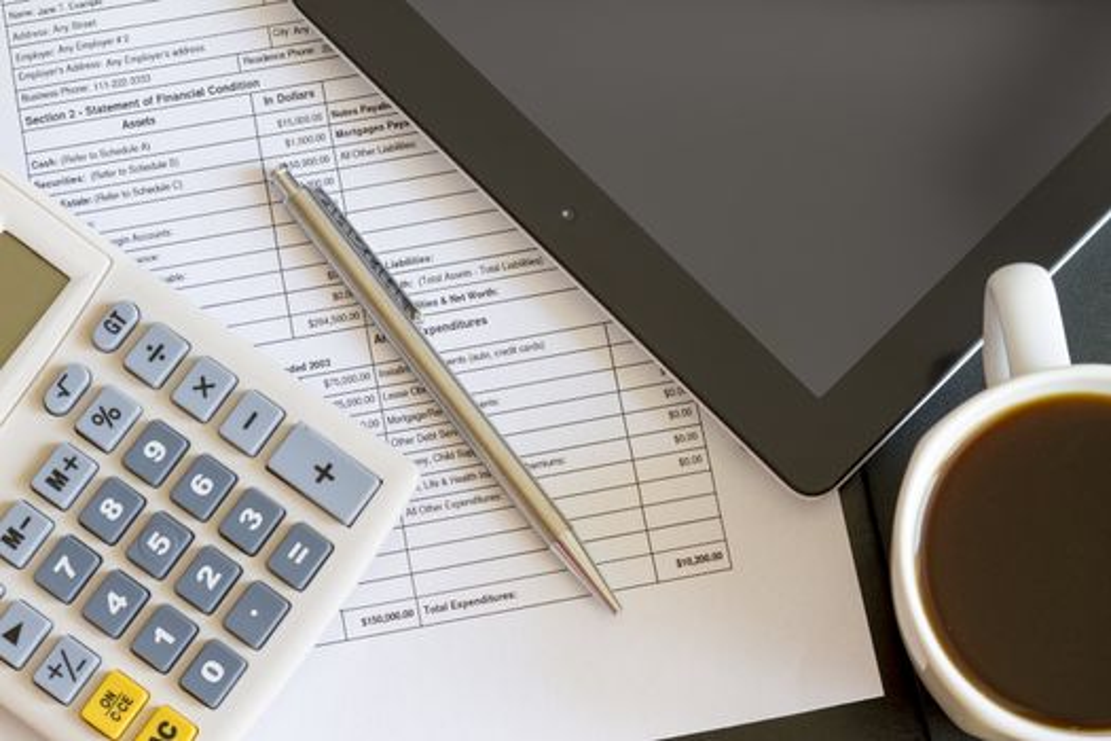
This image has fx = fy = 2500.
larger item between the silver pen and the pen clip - the silver pen
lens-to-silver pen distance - 0.62 m
